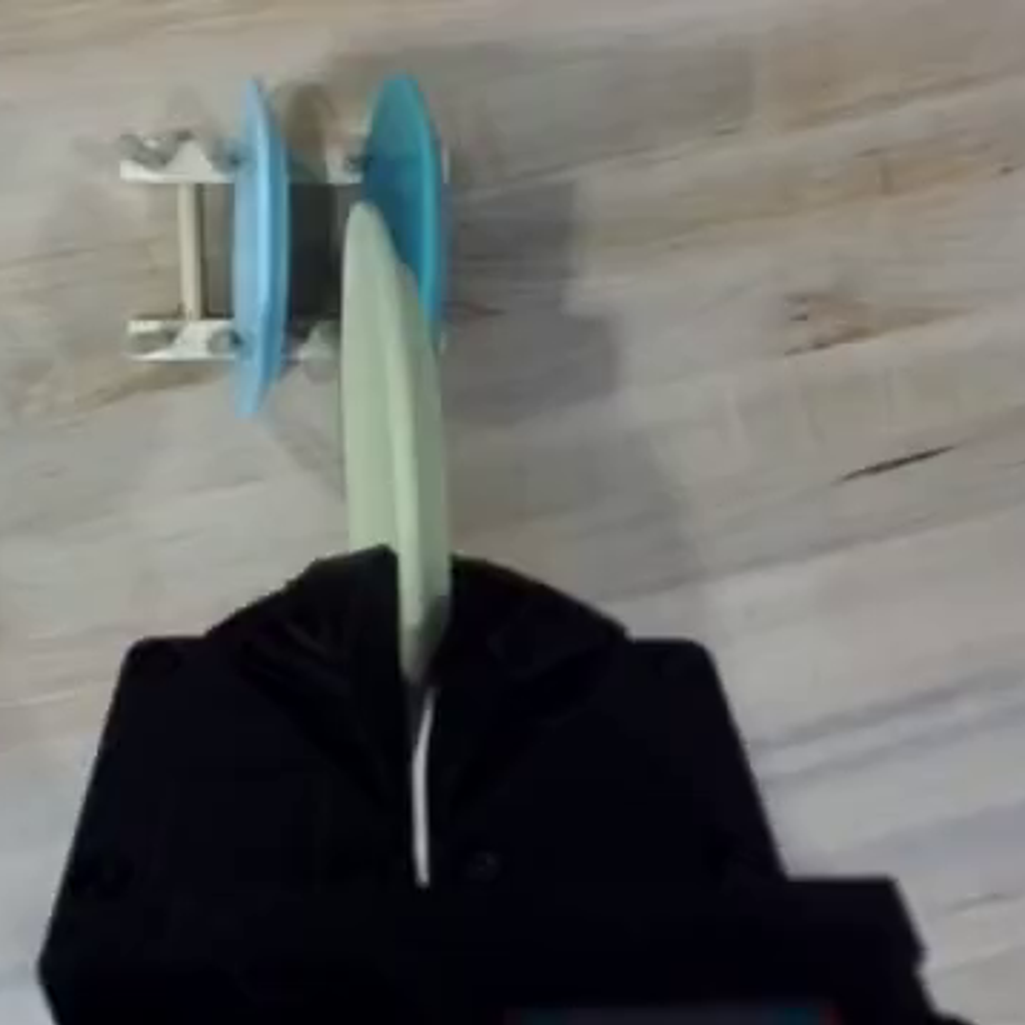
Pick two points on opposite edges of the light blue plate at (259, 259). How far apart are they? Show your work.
Actual size ≈ 10.1 cm
Edges: (256, 414), (264, 93)
Apparent size = √((264 − 256)² + (414 − 93)²) = 321 px
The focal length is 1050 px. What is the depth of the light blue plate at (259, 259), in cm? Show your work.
Depth = focal length × actual size / apparent size = 1050 × 10.1 / 321 = 33.0 cm
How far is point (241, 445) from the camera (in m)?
0.439
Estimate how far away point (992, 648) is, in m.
0.484
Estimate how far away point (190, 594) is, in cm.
45.0
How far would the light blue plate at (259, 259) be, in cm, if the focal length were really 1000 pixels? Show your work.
Depth = focal length × actual size / apparent size = 1000 × 10.1 / 321 = 31.5 cm
